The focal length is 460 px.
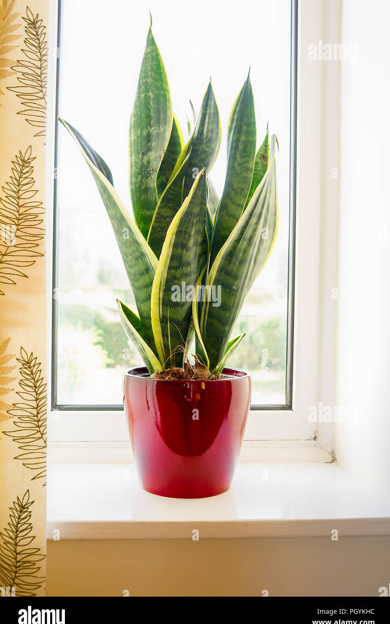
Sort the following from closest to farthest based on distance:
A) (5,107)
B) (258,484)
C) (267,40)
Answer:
(5,107) → (258,484) → (267,40)

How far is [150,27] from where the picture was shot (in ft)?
2.23

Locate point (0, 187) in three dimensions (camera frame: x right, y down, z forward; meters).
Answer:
(-0.25, -0.16, 0.59)

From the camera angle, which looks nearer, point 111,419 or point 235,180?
point 235,180

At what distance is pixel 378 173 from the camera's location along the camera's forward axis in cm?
73

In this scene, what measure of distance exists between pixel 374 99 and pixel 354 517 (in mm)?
643

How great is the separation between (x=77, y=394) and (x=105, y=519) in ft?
1.07

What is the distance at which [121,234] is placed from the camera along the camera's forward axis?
2.08ft

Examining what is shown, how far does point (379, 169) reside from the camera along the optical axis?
0.72 metres

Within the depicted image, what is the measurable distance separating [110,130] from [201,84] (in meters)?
0.20

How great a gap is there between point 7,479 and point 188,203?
42 centimetres

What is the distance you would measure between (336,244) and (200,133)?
0.37m

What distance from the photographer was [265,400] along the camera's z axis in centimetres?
92

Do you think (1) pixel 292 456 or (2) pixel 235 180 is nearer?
(2) pixel 235 180

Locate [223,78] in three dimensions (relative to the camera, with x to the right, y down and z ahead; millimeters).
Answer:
(57, -461, 913)

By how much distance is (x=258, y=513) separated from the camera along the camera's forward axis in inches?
25.7

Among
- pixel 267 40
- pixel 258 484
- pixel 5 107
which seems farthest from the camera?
pixel 267 40

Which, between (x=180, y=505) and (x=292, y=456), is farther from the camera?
(x=292, y=456)

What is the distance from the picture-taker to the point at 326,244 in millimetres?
894

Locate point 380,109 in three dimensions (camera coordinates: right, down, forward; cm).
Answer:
(29, -32, 73)

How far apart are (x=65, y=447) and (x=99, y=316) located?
0.84ft

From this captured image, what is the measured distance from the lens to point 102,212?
91 centimetres

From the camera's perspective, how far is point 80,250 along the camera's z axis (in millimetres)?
904
